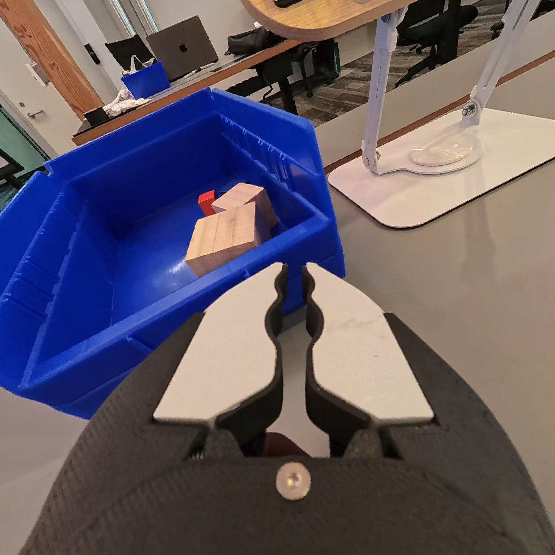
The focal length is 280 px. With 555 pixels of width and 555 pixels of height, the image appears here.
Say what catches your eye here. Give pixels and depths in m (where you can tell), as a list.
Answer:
- small red cube [206, 201]
- blue bin [54, 315]: 0.207 m
- grey table [501, 351]: 0.154 m
- wooden shelf [323, 11]: 0.178 m

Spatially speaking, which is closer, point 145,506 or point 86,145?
point 145,506

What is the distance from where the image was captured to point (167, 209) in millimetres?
400

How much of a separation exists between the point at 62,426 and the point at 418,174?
0.41m

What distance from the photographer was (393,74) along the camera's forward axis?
3185 mm

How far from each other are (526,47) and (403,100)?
22.3 cm

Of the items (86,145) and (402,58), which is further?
(402,58)

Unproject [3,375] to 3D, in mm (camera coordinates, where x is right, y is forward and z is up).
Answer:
(-142, 154, -52)

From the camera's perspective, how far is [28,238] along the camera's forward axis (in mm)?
238

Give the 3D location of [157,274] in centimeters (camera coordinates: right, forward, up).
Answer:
(-12.0, 29.3, 0.2)

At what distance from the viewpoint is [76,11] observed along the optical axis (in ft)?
8.94

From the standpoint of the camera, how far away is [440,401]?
6.3 cm

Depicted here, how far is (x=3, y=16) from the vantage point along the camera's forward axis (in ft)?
5.76

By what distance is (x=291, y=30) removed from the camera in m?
0.18

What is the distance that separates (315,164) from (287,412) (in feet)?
0.50

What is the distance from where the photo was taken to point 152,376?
7.4 centimetres
